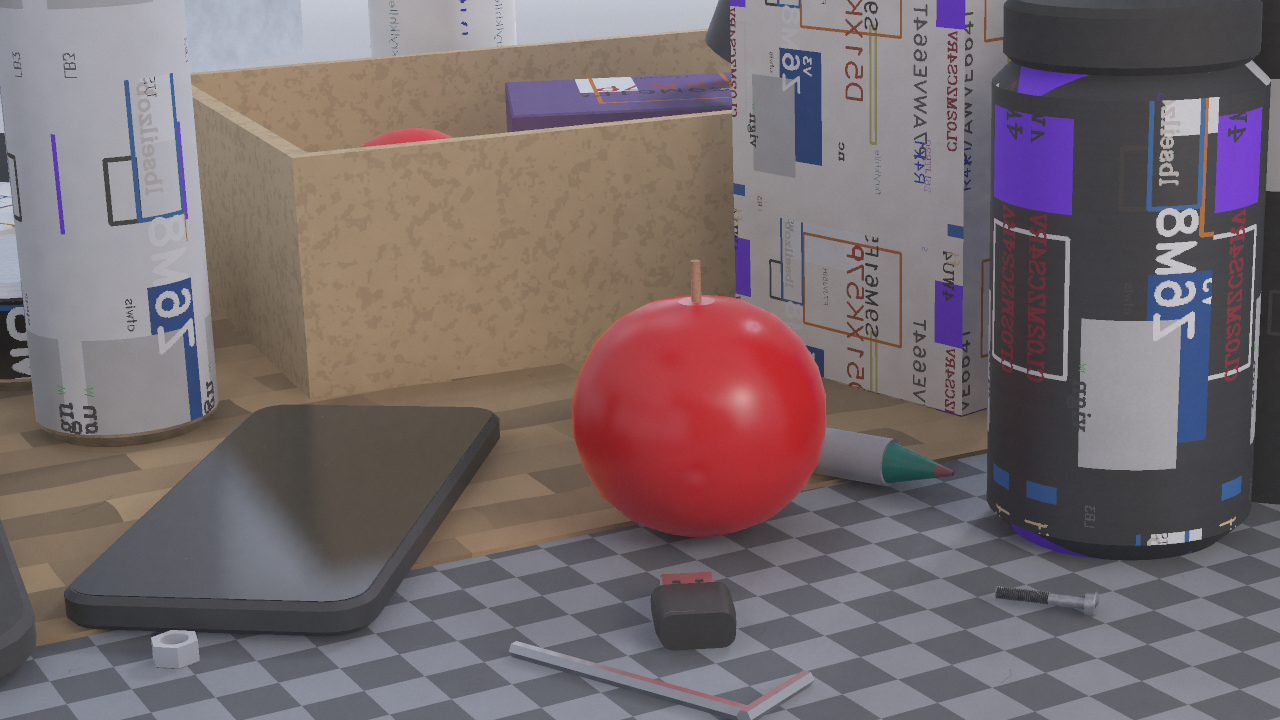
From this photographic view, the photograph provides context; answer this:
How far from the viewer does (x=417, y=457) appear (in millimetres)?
593

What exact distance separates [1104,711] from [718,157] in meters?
0.305

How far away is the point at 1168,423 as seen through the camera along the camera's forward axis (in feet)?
1.689

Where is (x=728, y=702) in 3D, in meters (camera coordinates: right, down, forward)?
(0.018, 0.070, 0.452)

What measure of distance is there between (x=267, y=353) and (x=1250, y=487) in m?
0.330

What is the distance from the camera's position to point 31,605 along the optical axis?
49.9 cm

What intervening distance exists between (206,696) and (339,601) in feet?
0.129

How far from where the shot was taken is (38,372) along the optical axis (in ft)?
2.092

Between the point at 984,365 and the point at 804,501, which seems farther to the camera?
the point at 984,365

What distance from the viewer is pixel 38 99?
0.608 meters

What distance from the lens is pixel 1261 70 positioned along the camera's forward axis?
519mm

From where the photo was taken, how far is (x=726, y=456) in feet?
1.711

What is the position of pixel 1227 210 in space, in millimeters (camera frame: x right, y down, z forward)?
(134, -34, 506)

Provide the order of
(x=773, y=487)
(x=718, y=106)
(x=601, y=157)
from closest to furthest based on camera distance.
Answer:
(x=773, y=487)
(x=601, y=157)
(x=718, y=106)

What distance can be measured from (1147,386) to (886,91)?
0.515 ft

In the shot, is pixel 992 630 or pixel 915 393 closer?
pixel 992 630

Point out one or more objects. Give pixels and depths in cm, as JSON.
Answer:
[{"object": "bolt", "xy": [1052, 598], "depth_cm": 49.9}, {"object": "hex key", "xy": [663, 687], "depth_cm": 46.0}]

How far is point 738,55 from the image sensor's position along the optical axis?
68.2 cm
